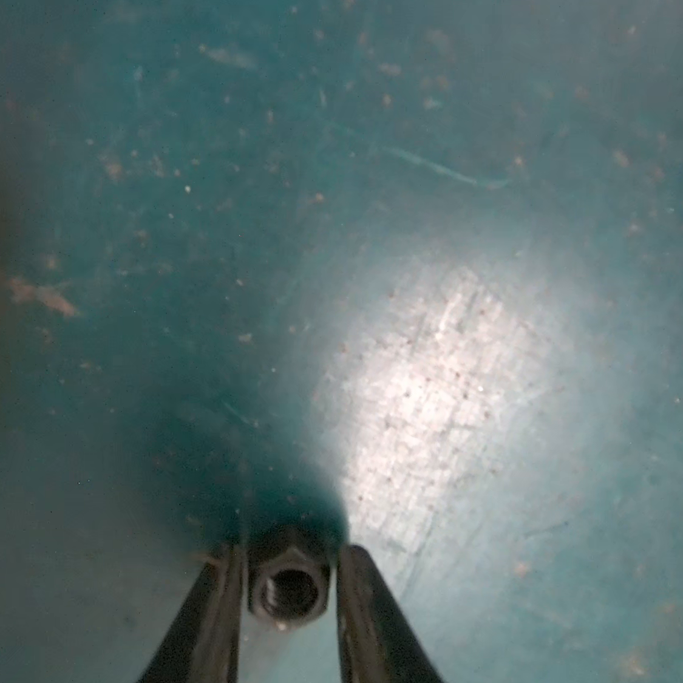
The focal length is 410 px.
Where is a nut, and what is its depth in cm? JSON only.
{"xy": [287, 555], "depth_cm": 8.6}
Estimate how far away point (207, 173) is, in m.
0.077
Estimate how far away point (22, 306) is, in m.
0.078
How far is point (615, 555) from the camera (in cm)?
10.5
